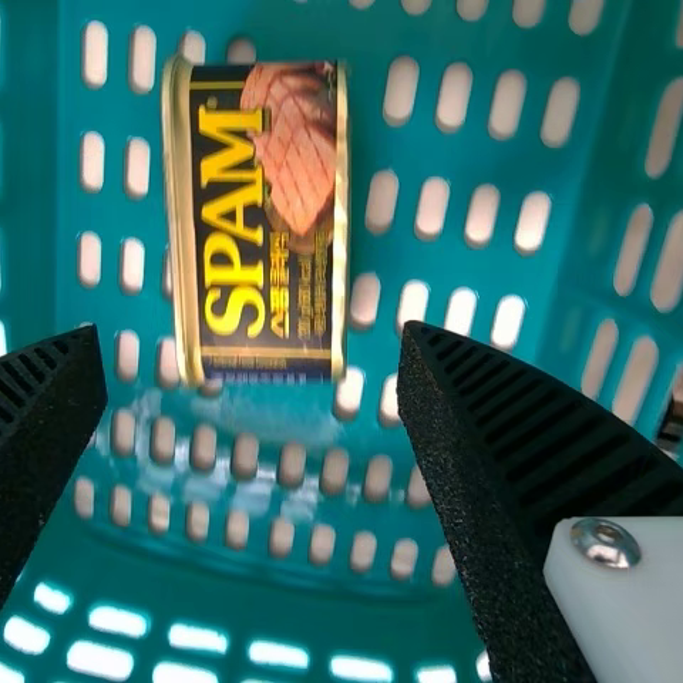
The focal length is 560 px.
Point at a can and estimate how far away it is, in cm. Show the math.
Position in the image: (255, 219)
Endpoints: (253, 64), (265, 378)
Size in pixels = √((265 - 253)² + (378 - 64)²) = 314 px
Actual size ≈ 8.8 cm
Depth = focal length × actual size / size in pixels = 560 × 8.8 / 314 = 15.7 cm
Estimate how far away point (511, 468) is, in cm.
8.5
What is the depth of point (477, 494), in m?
0.089
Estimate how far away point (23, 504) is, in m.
0.099
